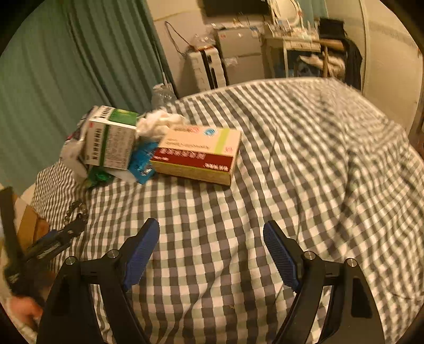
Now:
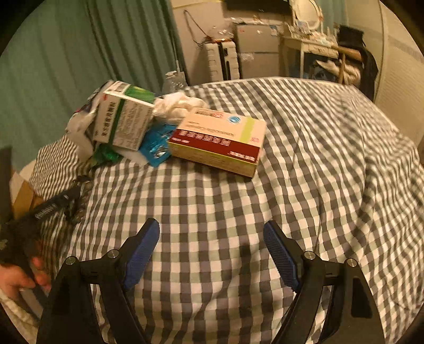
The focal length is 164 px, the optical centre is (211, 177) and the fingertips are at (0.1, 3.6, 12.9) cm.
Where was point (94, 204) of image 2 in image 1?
[92, 222]
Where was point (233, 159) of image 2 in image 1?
[209, 170]
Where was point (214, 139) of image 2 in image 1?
[190, 154]
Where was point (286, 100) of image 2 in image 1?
[263, 104]
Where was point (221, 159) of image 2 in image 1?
[199, 172]
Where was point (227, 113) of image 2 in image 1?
[203, 127]
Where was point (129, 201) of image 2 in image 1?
[122, 217]
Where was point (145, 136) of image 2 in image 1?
[132, 155]
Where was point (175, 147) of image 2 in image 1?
[157, 165]
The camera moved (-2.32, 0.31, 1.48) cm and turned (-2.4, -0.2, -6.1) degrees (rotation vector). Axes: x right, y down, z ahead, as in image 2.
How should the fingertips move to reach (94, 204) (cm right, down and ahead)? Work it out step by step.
Same point in image 1: (92, 222)
Lens distortion: too large to triangulate
Depth by eye ≈ 18.9 cm
Right of the camera ≈ -16.9 cm
Down from the camera ≈ 3.8 cm
From the fingertips = (right, down, depth) - fingertips = (-16.9, 3.8, 18.9) - (0.1, 3.6, 12.9) = (-17.0, 0.2, 6.0) cm
Between the fingers? no
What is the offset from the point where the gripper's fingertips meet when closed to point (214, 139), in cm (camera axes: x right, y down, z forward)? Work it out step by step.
Same point in image 1: (190, 154)
Lens distortion: small
Without the rotation = (190, 154) rotated by (2.4, 0.2, 6.1) degrees = (193, 145)
Disparity in x = 193 - 214 = -21 px
Pixels from centre = 193 - 211 = -18 px
Depth = (focal length · move right - pixels from centre · move ahead) / disparity = (164 · (-2.32) - (-18) · 1.48) / (-21) = (-380.48 - (-26.64)) / (-21) = -353.84 / (-21) = 16.8 cm
Right of the camera = (x - centre x) · depth / focal length = (214 - 211) · 16.8 / 164 = 0.3 cm
Down from the camera = (y - centre y) · depth / focal length = (139 - 177) · 16.8 / 164 = -3.9 cm
From the fingertips = (right, down, depth) - fingertips = (0.3, -3.9, 16.8) - (0.1, 3.6, 12.9) = (0.2, -7.5, 3.9) cm
Between the fingers? no
